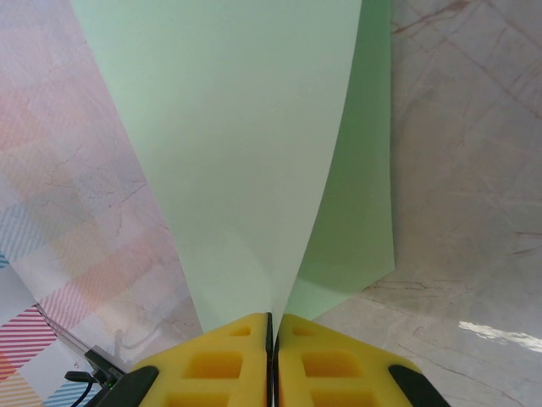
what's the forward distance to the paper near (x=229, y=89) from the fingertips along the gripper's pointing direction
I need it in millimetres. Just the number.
28
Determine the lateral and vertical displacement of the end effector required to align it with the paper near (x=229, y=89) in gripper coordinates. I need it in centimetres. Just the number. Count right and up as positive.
(-1.2, 6.1)
